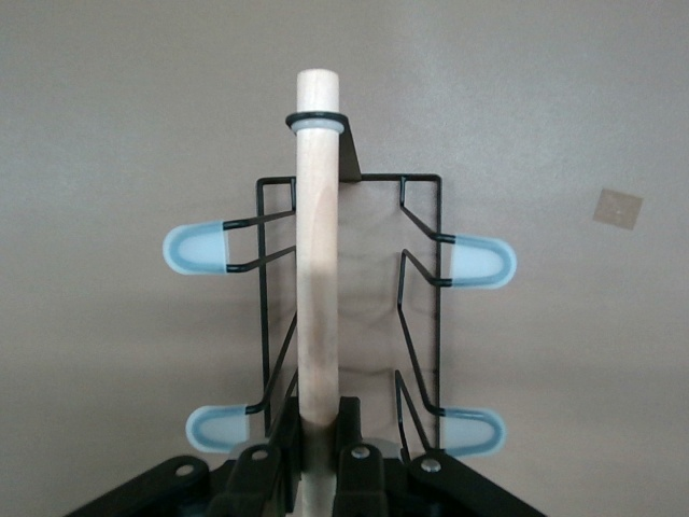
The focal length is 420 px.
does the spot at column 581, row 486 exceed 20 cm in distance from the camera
yes
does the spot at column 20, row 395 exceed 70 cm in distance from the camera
no
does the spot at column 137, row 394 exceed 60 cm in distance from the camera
no
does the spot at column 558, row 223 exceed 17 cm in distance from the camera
yes
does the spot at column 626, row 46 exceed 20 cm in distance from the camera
yes
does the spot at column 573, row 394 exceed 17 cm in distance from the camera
yes
